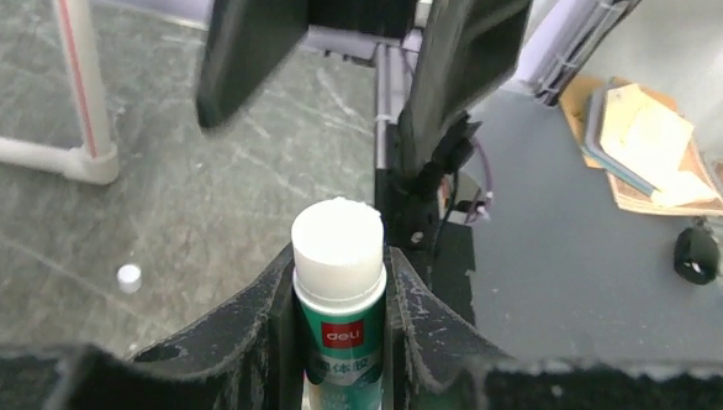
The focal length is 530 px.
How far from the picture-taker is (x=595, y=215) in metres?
0.755

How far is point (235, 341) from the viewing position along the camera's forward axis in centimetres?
8.3

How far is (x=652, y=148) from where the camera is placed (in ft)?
2.826

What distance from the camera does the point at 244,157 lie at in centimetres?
65.2

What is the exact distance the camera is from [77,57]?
17.15 inches

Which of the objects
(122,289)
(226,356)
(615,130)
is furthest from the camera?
(615,130)

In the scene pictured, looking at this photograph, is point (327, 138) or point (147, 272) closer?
point (147, 272)

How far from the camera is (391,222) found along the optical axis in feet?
2.091

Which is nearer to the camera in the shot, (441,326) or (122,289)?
(441,326)

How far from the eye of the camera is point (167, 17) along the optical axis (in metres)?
0.770

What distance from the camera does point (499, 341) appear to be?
0.587m

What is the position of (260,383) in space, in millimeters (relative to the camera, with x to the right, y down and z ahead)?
(-15, 27, 82)

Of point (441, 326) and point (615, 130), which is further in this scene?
point (615, 130)

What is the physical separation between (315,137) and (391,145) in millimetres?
106

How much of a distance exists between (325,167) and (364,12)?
0.493 metres

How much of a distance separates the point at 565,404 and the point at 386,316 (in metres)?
0.088

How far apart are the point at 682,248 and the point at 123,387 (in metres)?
0.846

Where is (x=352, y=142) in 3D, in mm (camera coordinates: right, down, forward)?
(-12, -84, 717)

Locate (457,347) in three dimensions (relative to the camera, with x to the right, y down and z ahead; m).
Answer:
(0.014, 0.021, 0.080)

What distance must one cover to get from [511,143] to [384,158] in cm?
21.6

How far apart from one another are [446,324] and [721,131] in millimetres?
1448

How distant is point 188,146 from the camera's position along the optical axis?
642mm

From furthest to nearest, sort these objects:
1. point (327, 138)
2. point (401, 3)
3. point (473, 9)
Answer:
1. point (327, 138)
2. point (401, 3)
3. point (473, 9)
